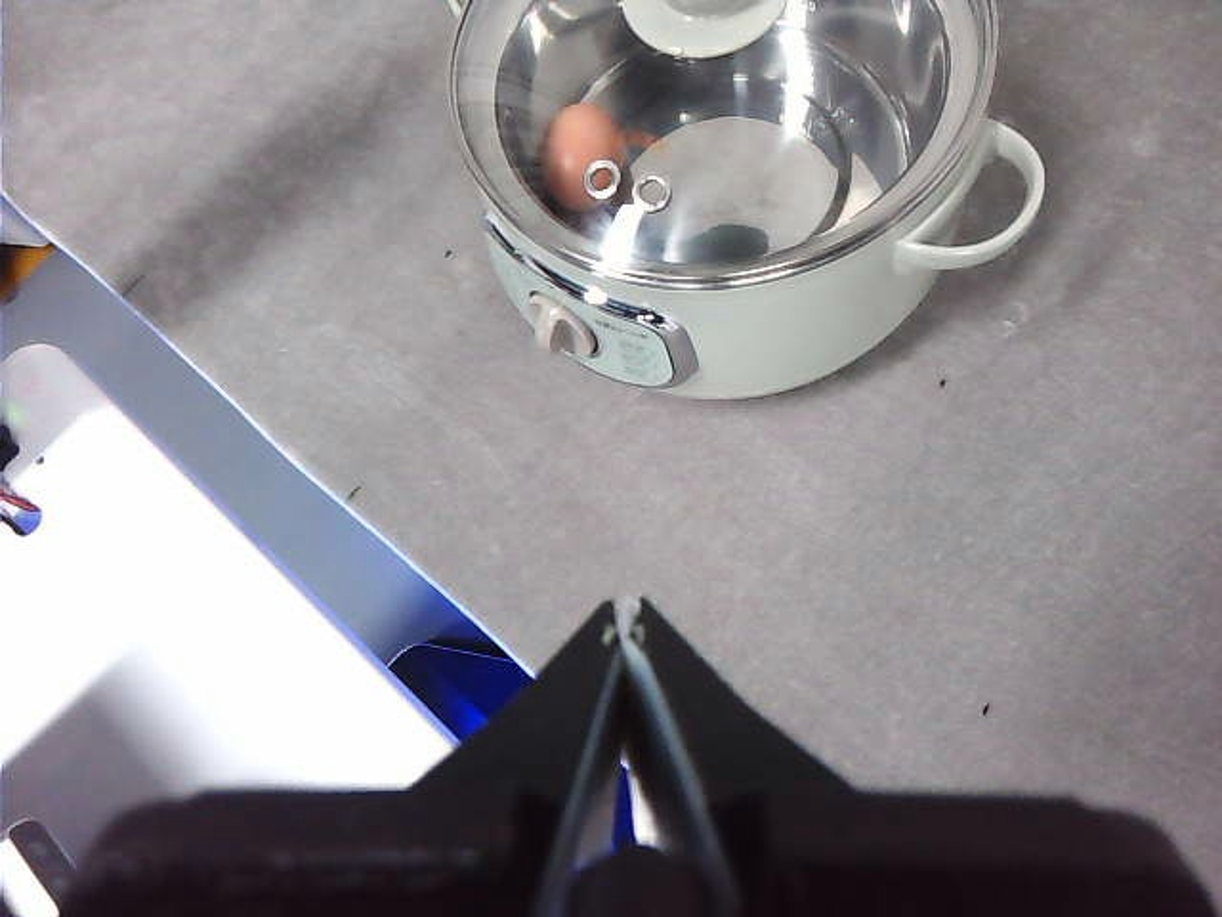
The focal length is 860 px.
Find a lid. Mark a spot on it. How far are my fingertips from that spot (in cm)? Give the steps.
Where the fingertips would meet: pixel (625, 621), depth ≈ 13.4 cm
Lid: pixel (764, 115), depth ≈ 48.9 cm
Forward = object depth − fingertip depth = 48.9 − 13.4 = 35.5 cm
Right of the fingertips ≈ 7.8 cm
Down from the fingertips ≈ -21.8 cm
Total distance = √(forward² + right² + down²) = √(35.5² + 7.8² + (-21.8)²) = 42.4 cm
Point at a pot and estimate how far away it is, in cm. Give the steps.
Pixel: (764, 316)
Edges: (485, 200), (1043, 200)
Size in pixels = 1043 − 485 = 558 px
Real size ≈ 23.2 cm
Distance from the camera = focal length × real size ÷ size in pixels = 860 × 23.2 ÷ 558 = 35.8 cm
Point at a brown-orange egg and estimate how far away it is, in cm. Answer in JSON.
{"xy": [583, 146], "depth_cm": 43.3}
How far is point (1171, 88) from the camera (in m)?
0.492
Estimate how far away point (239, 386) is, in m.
0.522
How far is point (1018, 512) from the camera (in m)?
0.429
